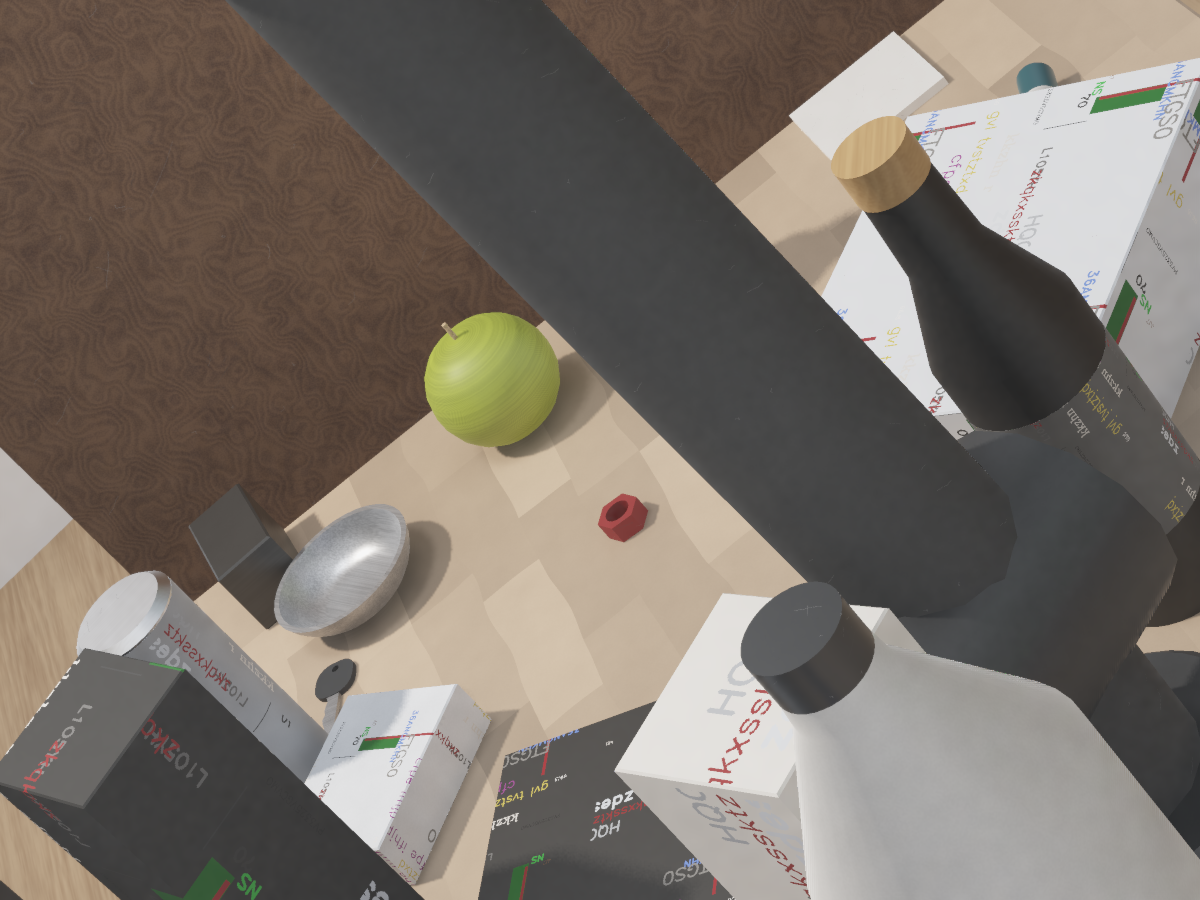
What's the range from the camera to pixel (468,753)? Report lengths in centimetres. Return JSON.
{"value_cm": 136}

Which is the far one, the bottle at (1024,343) or the box at (399,768)? Return JSON.
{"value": "box"}

Pixel (1157,333) vs pixel (104,486): is the first one farther from the camera? Return JSON.
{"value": false}

What's the straight distance from the nut at (623,517) over to the box at (399,768)? Report lengths in centimetres. Return JSON.
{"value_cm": 16}

Which has the larger depth value, the nut at (623,517) or pixel (366,302)? Return JSON.
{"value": "pixel (366,302)"}

Of the two, pixel (999,157) and the tile at (869,93), which one is farther back? Return JSON.
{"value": "tile at (869,93)"}

Depth of pixel (538,455) from the viewer? Report lengths in centimetres. Return JSON.
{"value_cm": 150}

In the actual world, the bottle at (1024,343) is how far from the tile at (869,93)? Report lengths in centimetres. Return JSON.
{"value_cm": 48}

